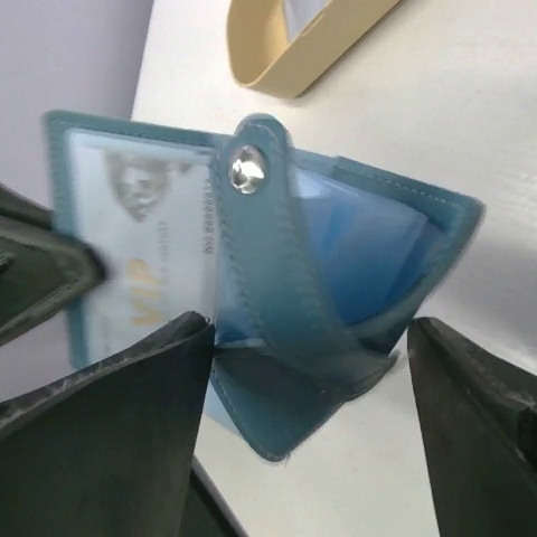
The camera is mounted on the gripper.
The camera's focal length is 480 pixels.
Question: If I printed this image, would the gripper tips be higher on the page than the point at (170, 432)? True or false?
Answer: true

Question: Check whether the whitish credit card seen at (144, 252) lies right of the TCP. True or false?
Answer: false

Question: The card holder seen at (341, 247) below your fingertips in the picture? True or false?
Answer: false

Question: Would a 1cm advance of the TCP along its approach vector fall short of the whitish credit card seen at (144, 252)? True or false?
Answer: true

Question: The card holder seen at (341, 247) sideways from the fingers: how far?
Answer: right by 0.8cm

